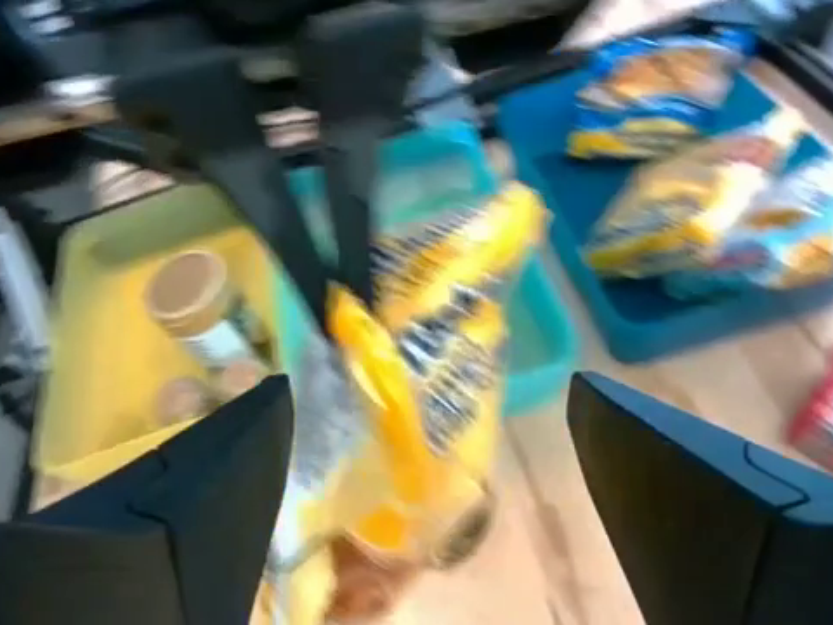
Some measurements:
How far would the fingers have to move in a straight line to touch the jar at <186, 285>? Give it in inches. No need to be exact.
13 inches in a straight line.

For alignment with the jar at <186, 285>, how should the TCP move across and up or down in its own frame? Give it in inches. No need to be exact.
The gripper should go 6 inches to the left and 3 inches down.

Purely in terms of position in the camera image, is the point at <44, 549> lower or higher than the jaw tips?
In the camera image, the point at <44, 549> appears lower than the jaw tips.

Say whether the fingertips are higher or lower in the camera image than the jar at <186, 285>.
The fingertips are lower in the camera image.

